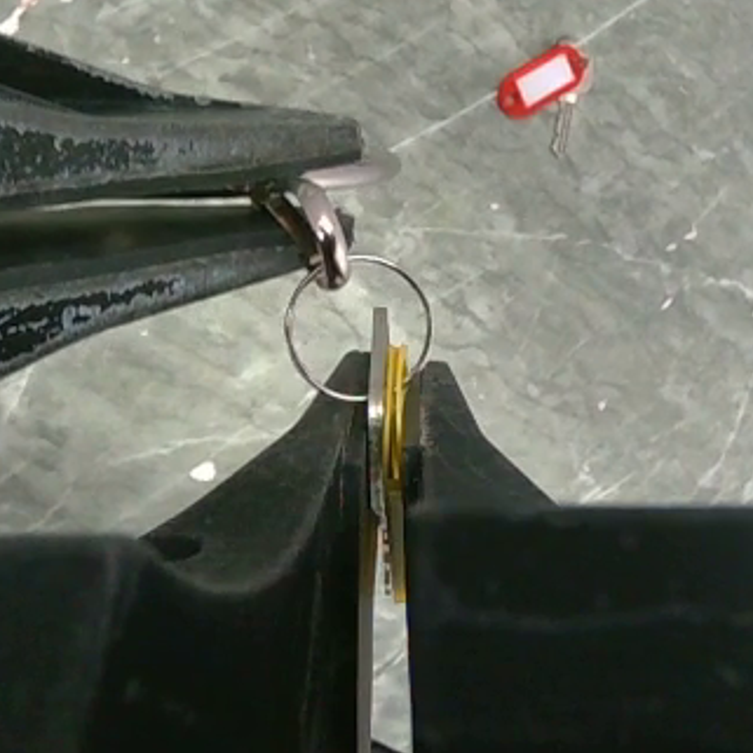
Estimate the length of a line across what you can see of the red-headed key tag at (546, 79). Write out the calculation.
Real span ≈ 5.1 cm
Edges: (498, 107), (586, 56)
Span in pixels = √((586 - 498)² + (107 - 56)²) = 102 px
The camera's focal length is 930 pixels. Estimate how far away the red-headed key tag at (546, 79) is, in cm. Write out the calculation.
Distance = focal length × real span / span in pixels = 930 × 5.1 / 102 = 46.5 cm
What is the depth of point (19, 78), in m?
0.130
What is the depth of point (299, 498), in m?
0.087
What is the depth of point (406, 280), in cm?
42.5
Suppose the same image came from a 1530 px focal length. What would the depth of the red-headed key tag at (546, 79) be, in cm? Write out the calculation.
Distance = focal length × real span / span in pixels = 1530 × 5.1 / 102 = 76.5 cm
